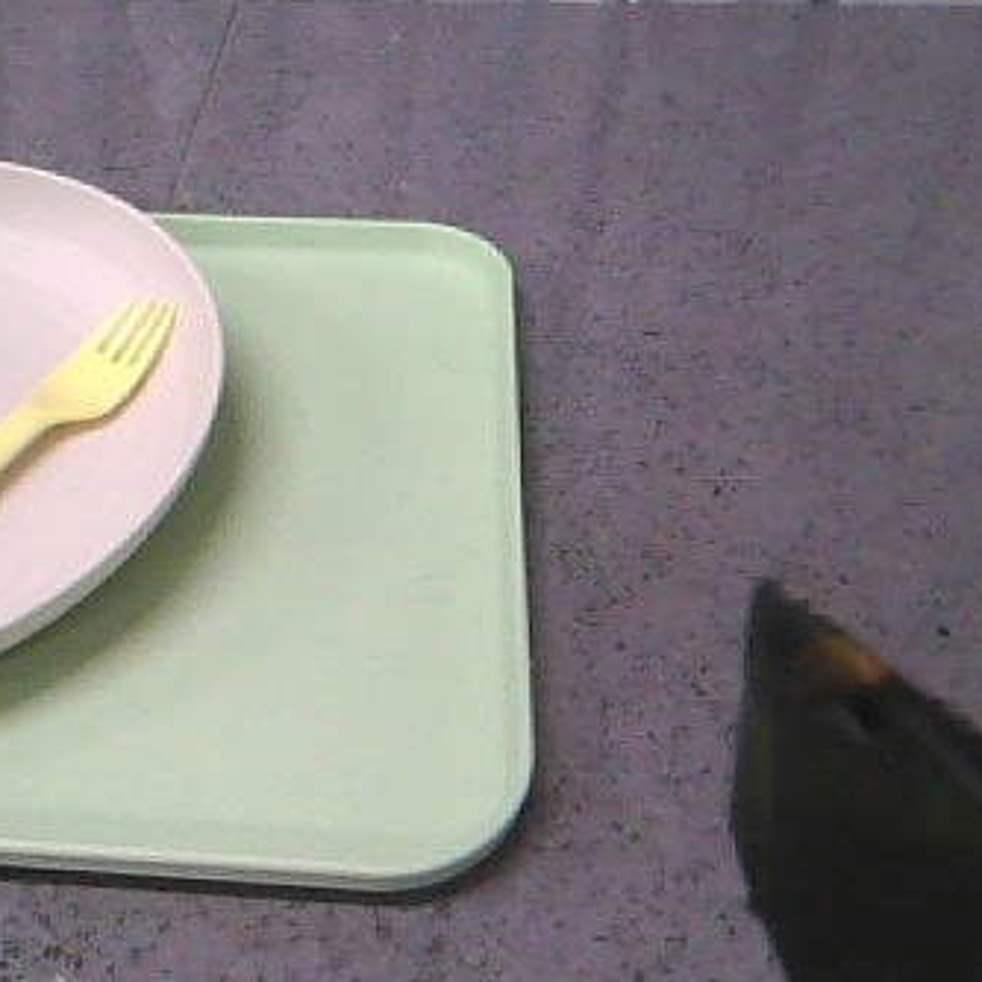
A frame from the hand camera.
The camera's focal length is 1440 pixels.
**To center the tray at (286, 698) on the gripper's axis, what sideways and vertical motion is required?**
0.9 cm to the left; 13.6 cm down

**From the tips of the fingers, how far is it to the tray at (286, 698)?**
24.5 cm

